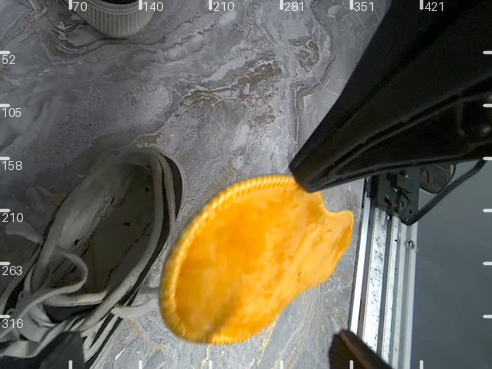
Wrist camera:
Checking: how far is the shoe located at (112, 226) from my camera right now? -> 27.0 cm.
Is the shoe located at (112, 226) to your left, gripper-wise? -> Yes.
